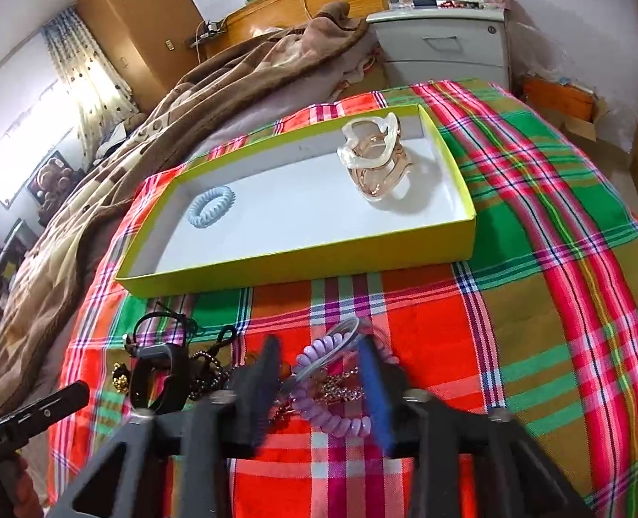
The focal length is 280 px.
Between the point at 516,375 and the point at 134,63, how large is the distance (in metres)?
2.411

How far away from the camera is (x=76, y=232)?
584 millimetres

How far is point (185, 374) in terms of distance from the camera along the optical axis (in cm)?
13.8

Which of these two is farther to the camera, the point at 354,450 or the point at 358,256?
the point at 358,256

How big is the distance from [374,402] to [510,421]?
0.045 m

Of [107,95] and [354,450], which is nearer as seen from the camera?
[354,450]

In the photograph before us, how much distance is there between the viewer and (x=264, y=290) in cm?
18.2

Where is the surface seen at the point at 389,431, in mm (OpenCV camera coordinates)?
(19, 46, 64)

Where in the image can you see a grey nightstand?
(443, 43)

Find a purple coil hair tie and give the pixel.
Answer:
(333, 387)

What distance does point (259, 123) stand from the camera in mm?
548

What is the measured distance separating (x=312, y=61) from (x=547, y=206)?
673 millimetres

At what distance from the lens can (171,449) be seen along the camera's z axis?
60 mm

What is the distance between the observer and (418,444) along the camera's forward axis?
0.193 feet

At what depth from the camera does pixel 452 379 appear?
0.112 metres

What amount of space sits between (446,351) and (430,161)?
0.150 metres

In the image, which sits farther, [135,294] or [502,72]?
[502,72]

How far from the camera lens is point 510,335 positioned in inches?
4.38

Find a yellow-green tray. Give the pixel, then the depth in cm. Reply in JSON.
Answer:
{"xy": [301, 263], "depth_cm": 15.7}

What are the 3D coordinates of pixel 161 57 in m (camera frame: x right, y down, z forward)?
(-1.059, -1.386, 1.328)

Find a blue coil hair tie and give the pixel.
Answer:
(211, 206)

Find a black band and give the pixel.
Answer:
(159, 375)
